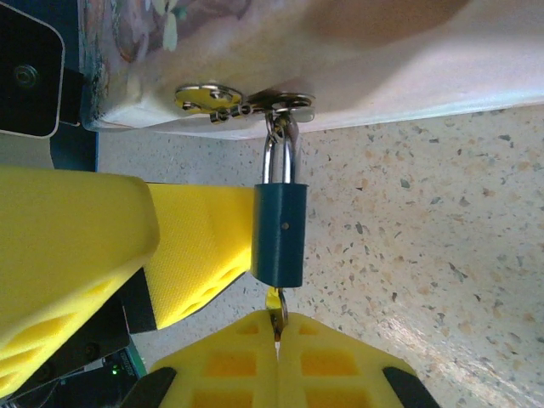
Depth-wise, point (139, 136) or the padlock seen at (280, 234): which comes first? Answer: The padlock seen at (280, 234)
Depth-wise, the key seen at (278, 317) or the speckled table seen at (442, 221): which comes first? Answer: The key
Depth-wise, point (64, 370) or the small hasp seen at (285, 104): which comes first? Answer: The small hasp seen at (285, 104)
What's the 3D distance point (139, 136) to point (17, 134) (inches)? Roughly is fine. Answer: ~10 in
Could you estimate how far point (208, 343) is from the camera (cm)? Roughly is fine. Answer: ~7 cm
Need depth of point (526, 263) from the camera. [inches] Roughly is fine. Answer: ~4 in
